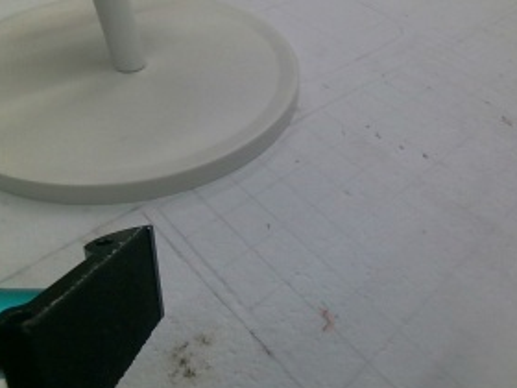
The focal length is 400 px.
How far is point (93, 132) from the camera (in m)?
0.20
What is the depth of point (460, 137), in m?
0.25
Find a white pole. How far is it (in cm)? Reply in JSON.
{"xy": [120, 34], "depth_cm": 22.4}
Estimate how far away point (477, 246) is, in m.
0.19
